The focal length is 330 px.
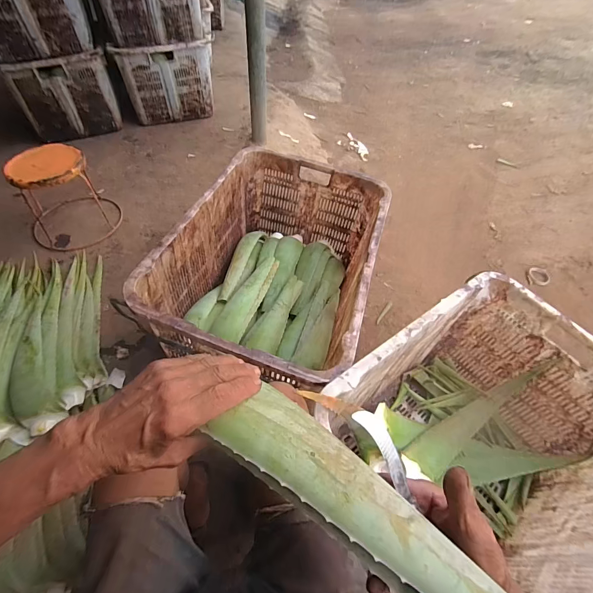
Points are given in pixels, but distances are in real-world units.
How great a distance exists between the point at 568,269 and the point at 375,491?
64.18 inches

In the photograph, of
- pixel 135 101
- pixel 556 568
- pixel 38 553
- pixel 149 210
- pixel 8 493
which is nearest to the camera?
pixel 8 493

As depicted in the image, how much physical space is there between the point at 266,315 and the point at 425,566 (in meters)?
0.680

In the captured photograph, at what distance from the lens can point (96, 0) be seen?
1.101m

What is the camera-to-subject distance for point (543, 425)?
0.874 metres

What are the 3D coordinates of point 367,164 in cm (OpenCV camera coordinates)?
(35.1, -67.1, 168.1)

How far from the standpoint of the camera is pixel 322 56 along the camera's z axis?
2.326 m

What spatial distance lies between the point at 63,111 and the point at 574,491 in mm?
1963

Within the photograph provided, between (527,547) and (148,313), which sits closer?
(148,313)

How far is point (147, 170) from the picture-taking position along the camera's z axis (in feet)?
4.265

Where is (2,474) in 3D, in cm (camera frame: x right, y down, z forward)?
(-22.4, 13.4, 24.1)

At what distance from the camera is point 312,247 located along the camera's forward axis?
104.9 centimetres

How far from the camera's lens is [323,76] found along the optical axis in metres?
2.125

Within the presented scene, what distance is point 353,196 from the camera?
98.9 cm

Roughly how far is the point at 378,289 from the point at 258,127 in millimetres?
877

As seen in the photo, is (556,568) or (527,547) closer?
(556,568)

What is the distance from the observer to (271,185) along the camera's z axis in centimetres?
103.8

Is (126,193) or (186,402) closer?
(186,402)

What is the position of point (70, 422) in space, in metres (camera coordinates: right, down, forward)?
(-0.188, 0.104, 0.266)

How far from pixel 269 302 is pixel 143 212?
629 millimetres

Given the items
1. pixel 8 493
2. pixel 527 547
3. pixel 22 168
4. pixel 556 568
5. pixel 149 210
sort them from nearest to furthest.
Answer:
1. pixel 8 493
2. pixel 556 568
3. pixel 527 547
4. pixel 22 168
5. pixel 149 210

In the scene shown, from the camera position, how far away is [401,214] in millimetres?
1507

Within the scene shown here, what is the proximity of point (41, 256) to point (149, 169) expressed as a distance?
0.553 meters
